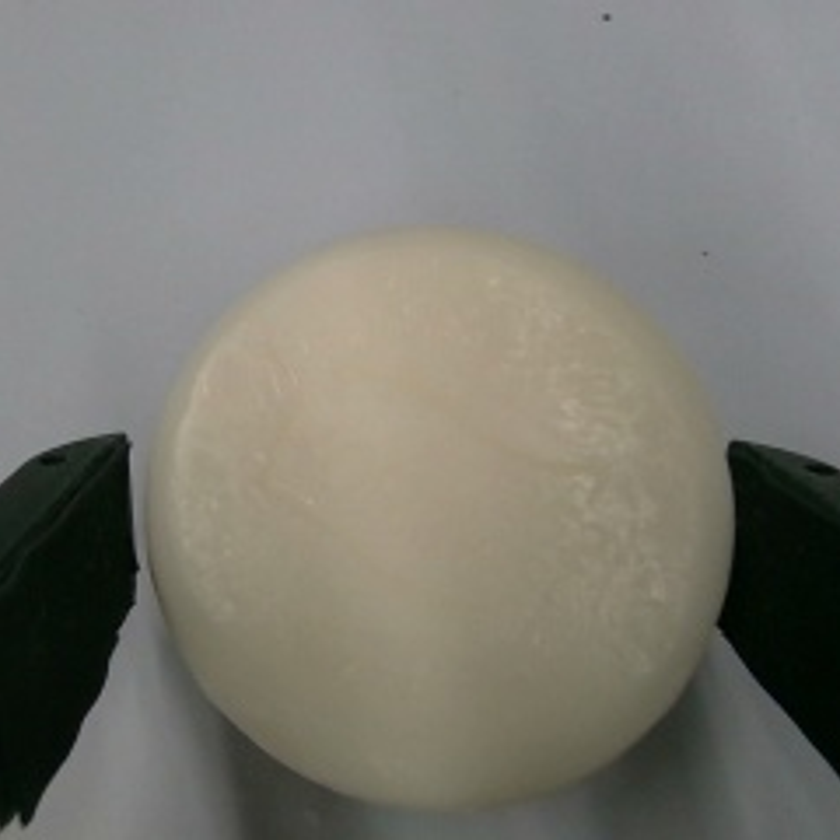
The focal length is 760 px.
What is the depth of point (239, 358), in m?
0.083
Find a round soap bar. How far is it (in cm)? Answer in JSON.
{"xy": [442, 498], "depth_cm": 7.7}
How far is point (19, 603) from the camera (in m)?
0.066
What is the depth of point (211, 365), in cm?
8.3
